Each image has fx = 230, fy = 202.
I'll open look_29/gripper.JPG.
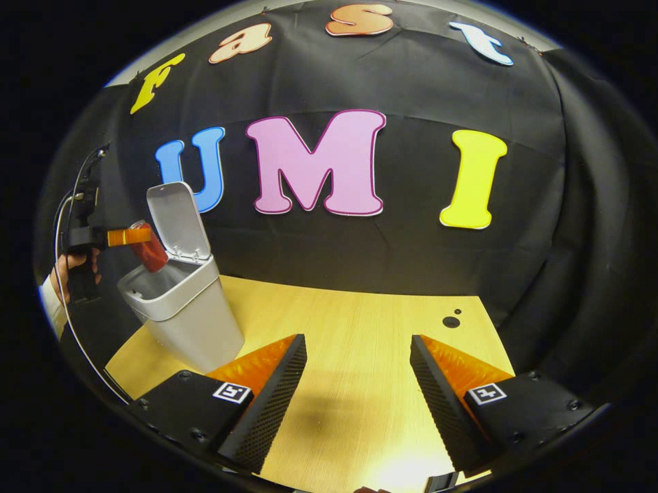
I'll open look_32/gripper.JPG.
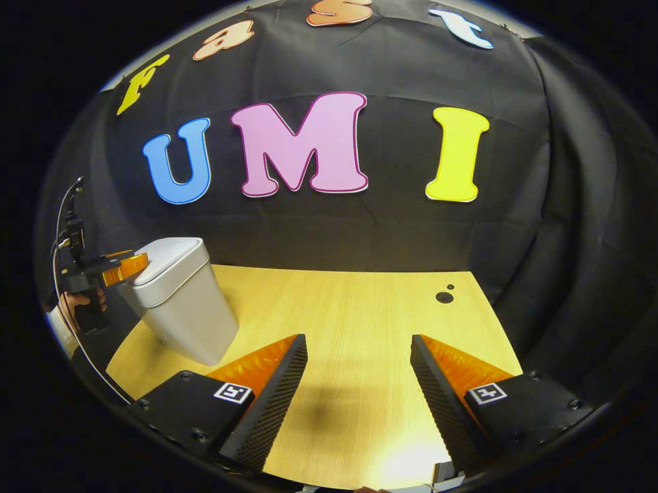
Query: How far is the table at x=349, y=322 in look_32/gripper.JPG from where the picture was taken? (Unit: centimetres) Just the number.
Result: 43.8
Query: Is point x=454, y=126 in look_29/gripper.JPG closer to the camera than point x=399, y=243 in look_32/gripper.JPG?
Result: yes
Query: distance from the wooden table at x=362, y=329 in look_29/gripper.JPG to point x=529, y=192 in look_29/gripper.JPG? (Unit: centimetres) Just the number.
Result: 53.3
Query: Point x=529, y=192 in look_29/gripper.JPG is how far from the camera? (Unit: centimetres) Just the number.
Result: 32.3
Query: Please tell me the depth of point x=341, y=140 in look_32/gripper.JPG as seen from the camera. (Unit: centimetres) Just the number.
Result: 40.3
